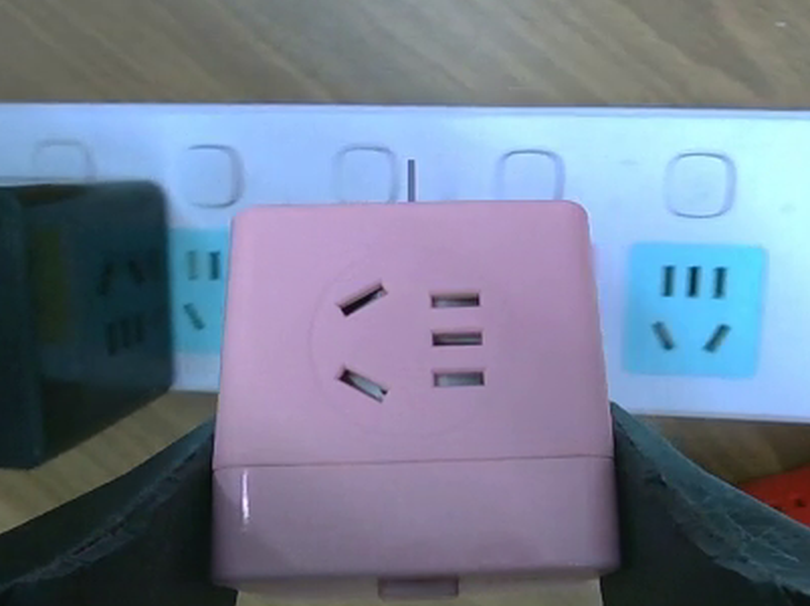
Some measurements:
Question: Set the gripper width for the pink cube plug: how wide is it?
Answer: ~58 millimeters

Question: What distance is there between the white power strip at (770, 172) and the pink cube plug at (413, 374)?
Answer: ~121 millimeters

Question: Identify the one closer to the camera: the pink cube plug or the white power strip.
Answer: the pink cube plug

